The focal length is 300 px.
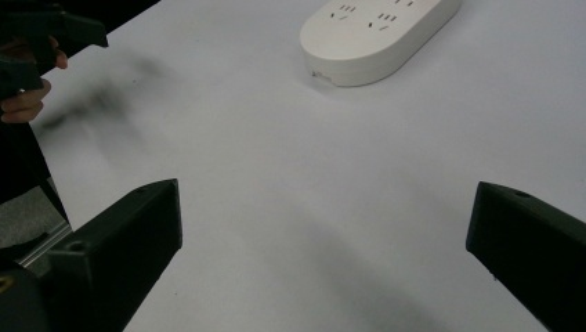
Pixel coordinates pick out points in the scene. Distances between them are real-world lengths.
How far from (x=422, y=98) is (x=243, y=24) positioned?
0.26 meters

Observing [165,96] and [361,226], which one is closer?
[361,226]

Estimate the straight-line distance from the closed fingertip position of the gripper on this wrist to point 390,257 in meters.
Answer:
0.09

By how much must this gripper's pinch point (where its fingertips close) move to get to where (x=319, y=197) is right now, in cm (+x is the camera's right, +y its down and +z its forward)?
(1.0, 1.5, 9.8)

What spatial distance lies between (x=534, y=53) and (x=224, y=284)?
282 millimetres

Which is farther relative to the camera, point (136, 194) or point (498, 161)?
point (498, 161)

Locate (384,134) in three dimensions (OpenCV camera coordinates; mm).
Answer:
(69, -23, 224)

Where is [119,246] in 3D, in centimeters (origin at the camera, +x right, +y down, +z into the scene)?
(-3.7, 1.8, 6.5)

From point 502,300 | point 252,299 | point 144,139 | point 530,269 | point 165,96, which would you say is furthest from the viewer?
point 165,96

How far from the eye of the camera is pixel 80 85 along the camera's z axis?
414mm

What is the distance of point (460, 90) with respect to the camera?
227 millimetres

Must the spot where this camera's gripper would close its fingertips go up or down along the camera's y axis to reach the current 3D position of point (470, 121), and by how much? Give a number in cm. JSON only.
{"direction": "up", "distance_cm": 3.8}

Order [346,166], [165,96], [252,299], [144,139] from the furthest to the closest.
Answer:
[165,96]
[144,139]
[346,166]
[252,299]

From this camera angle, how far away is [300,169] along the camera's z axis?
0.749 ft

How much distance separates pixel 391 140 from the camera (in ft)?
0.72

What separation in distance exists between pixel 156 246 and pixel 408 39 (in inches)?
9.58

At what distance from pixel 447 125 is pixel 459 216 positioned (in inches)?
2.79

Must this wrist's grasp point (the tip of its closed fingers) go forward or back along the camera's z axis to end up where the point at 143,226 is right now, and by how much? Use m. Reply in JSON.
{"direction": "back", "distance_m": 0.039}

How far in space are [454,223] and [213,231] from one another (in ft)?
0.52

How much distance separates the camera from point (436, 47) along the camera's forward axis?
0.26 meters

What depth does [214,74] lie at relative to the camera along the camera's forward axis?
13.21 inches

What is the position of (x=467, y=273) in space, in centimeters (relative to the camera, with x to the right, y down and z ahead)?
(9.3, 5.7, 15.8)

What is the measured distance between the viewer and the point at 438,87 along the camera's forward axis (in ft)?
0.77

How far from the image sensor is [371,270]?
0.17m

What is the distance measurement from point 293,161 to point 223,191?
0.06 meters

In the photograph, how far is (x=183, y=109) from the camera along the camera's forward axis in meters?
0.32

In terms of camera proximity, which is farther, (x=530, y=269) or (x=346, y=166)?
(x=346, y=166)
